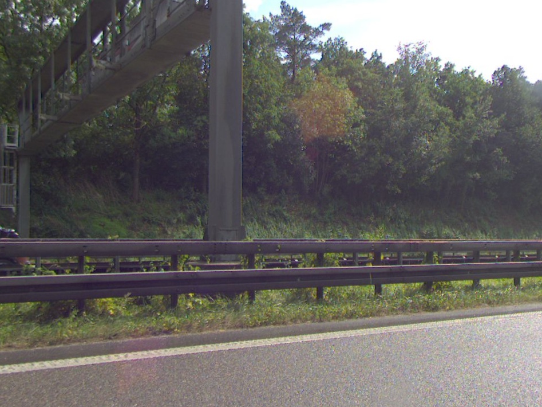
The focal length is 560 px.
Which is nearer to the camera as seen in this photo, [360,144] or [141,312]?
[141,312]

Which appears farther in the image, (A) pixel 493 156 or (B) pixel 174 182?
(A) pixel 493 156

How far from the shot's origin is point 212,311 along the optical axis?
25.5ft

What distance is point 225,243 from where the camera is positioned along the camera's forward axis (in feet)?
27.7

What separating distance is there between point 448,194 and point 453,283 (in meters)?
45.4

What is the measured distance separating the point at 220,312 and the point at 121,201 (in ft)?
96.8

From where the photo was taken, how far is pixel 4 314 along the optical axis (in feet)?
22.8

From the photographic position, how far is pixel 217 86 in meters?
9.65

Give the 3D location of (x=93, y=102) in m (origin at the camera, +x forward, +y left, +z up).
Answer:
(17.91, 5.69, 3.08)

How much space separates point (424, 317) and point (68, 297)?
5.15 m

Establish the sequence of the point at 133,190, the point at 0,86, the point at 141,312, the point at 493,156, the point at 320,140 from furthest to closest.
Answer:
the point at 493,156, the point at 320,140, the point at 133,190, the point at 0,86, the point at 141,312

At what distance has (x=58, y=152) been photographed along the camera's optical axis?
1400 inches

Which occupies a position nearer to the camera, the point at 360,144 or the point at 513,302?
the point at 513,302

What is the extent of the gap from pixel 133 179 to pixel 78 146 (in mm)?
4201

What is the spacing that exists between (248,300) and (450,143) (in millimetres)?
51698

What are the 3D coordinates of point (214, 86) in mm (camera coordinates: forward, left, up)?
(9642, 977, 1913)

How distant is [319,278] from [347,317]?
2.57 ft

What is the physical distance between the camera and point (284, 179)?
146 ft

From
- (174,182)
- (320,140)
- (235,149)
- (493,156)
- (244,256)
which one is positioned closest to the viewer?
(244,256)

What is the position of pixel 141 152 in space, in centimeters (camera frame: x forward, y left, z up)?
(3941, 911, 342)

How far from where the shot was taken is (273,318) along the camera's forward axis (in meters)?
8.07

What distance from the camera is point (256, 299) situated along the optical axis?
28.4 feet

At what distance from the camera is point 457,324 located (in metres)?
7.93
